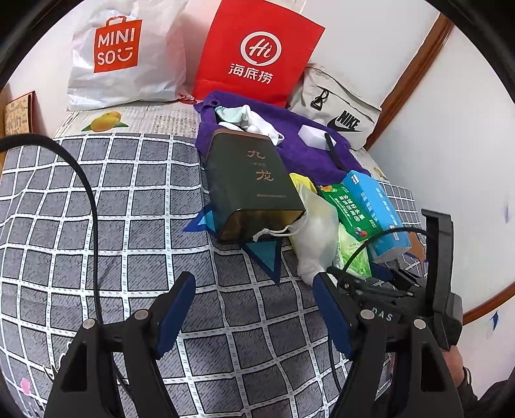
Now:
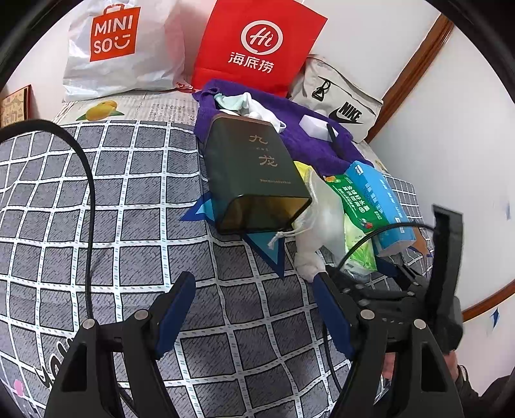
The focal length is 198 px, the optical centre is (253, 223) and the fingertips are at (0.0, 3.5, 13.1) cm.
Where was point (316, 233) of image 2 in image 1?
[311, 242]
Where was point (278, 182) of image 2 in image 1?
[274, 196]
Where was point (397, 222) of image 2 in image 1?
[392, 228]
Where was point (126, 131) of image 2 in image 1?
[131, 144]
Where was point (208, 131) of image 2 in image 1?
[209, 146]
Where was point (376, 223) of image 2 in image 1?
[370, 231]
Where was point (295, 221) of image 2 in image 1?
[290, 231]
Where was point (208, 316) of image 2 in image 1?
[209, 319]
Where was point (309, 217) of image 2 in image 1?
[304, 228]
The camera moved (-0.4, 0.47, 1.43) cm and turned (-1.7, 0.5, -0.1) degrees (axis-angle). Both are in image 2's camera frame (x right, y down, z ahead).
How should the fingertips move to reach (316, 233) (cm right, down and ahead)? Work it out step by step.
Match in image 1: (311, 242)
Lens distortion: small
Without the rotation = (311, 242) rotated by (1.7, -0.5, 0.1) degrees = (309, 236)
Shift in x = 309 - 316 = -7 px, too small to triangulate
Depth by eye: about 19.3 cm
Right of the camera: about 6.4 cm
Down from the camera: about 1.0 cm
Offset = (right, down, depth) - fingertips = (6.4, 1.0, 19.3) - (0.0, 3.5, 13.1) = (6.4, -2.5, 6.2) cm
Between the fingers? no
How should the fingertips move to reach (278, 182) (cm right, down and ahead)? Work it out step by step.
Match in image 1: (274, 196)
Lens distortion: small
Without the rotation = (274, 196) rotated by (1.7, -0.5, 0.1) degrees = (272, 190)
Shift in y = 190 - 182 = 8 px, too small to triangulate
Depth by eye: about 16.5 cm
Right of the camera = (x - centre x) * depth / focal length = (278 - 253) * 16.5 / 198 = 2.1 cm
Down from the camera = (y - centre y) * depth / focal length = (182 - 223) * 16.5 / 198 = -3.4 cm
Offset = (right, down, depth) - fingertips = (2.1, -3.4, 16.5) - (0.0, 3.5, 13.1) = (2.1, -6.9, 3.4) cm
Between the fingers? no
